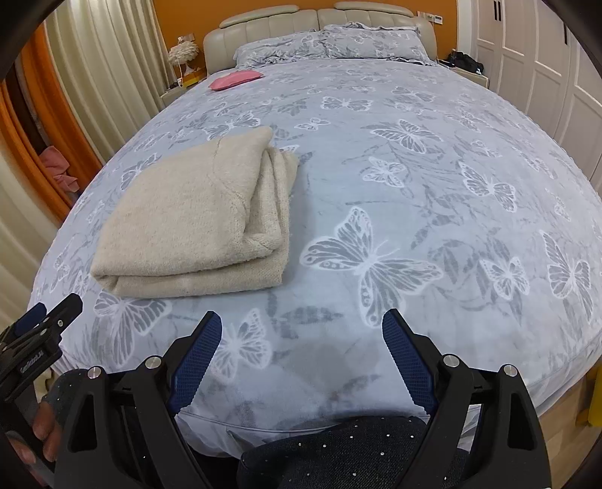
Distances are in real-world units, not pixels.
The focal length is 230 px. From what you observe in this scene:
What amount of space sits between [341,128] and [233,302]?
0.37m

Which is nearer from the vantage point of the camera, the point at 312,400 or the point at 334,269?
the point at 312,400

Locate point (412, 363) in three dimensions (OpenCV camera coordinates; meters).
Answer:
(0.044, 0.044, 0.078)

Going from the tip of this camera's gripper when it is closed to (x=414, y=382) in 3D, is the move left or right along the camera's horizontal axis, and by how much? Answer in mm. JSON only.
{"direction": "right", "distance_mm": 42}

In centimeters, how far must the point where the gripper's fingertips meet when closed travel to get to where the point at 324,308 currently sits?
7.4

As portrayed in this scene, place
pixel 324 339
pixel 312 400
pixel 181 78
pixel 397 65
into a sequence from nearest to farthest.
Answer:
pixel 312 400 → pixel 324 339 → pixel 397 65 → pixel 181 78

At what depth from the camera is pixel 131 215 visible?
0.22 m

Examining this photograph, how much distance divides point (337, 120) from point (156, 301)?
450mm

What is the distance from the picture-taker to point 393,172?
0.987 ft

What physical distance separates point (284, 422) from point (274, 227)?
0.551 ft

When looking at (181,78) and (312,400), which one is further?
(181,78)

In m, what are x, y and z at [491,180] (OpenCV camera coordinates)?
(0.306, -0.118, 0.273)

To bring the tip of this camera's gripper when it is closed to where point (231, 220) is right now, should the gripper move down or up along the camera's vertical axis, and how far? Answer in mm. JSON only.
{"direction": "up", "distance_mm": 65}

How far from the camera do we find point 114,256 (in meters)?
0.20

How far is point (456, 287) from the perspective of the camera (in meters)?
0.19

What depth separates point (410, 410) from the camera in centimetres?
13.7

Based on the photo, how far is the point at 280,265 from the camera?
20.8 centimetres

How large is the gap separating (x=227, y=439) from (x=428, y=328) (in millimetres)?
207

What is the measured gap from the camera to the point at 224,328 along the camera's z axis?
0.663ft

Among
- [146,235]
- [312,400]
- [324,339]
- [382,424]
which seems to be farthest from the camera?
[146,235]

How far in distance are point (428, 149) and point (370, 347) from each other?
340mm

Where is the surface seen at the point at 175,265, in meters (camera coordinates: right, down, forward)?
(-0.122, 0.012, 0.201)

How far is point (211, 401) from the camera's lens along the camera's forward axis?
0.546 ft

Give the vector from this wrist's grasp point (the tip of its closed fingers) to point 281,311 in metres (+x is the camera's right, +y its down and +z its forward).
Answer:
(-0.020, 0.016, 0.075)

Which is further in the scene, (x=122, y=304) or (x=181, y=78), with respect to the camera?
(x=181, y=78)

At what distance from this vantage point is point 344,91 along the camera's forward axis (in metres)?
0.55

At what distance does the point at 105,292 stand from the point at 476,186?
567mm
